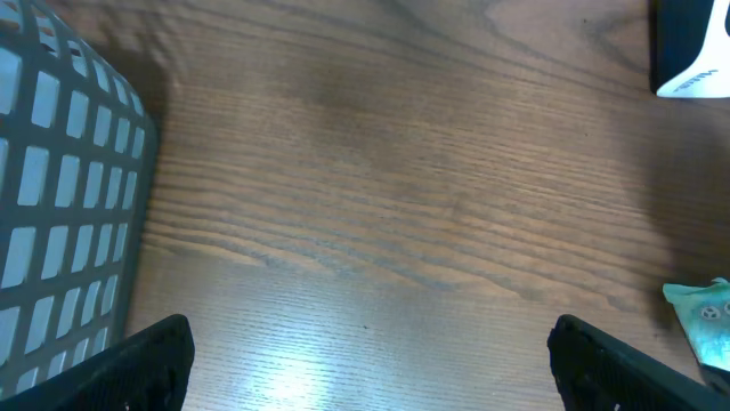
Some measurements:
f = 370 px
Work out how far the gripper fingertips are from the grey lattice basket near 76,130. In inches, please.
7.5 inches
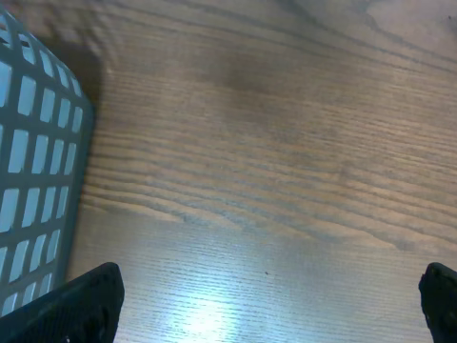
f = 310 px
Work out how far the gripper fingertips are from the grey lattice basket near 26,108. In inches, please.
7.5 inches
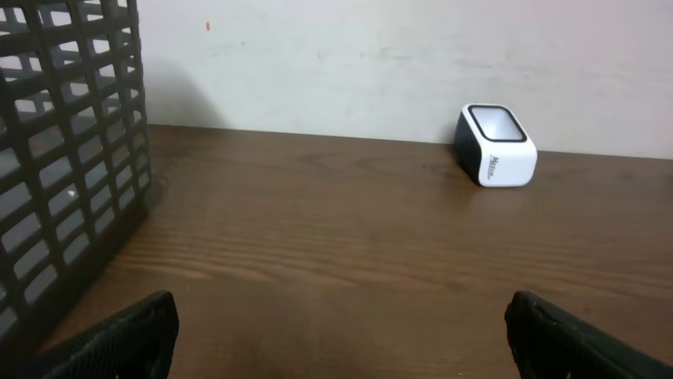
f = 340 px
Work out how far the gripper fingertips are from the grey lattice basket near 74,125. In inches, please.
9.8 inches
